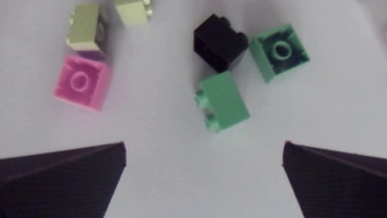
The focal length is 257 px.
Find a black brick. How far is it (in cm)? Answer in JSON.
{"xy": [218, 39], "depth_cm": 16.0}
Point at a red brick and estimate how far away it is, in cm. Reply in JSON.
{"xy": [83, 80], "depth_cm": 16.1}
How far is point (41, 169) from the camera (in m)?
0.055
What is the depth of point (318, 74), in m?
0.191
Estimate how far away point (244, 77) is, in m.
0.187
